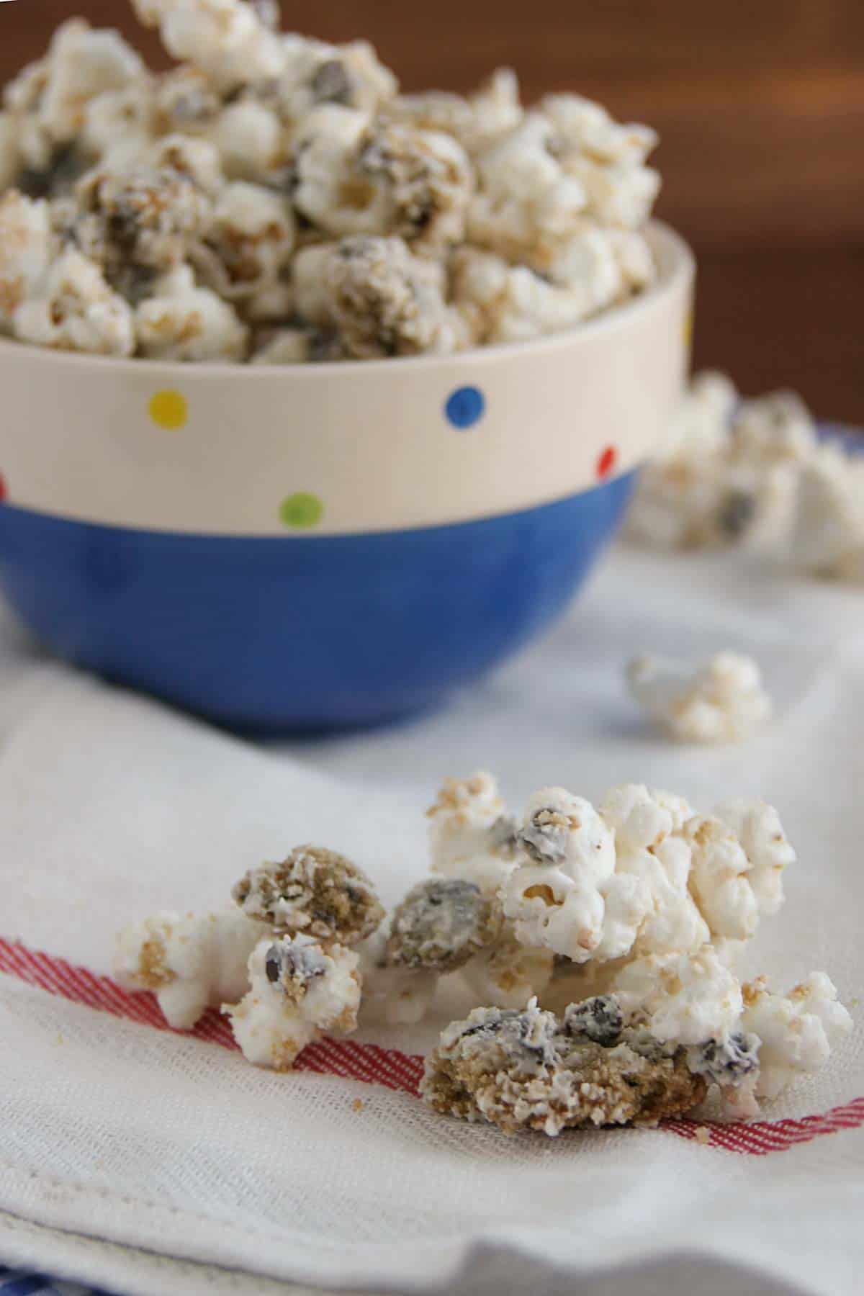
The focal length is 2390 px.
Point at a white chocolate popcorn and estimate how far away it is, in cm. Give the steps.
Pixel: (557, 1069)
Edge pixels: (425, 1067), (703, 1080)
Size in pixels = sqrt((703 - 425)**2 + (1080 - 1067)**2) = 278 px
Real size ~ 4.8 cm
Depth = focal length * real size / size in pixels = 2390 * 4.8 / 278 = 41.3 cm
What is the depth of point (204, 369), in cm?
50.4
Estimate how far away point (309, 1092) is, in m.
0.432
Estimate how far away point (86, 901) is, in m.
0.491
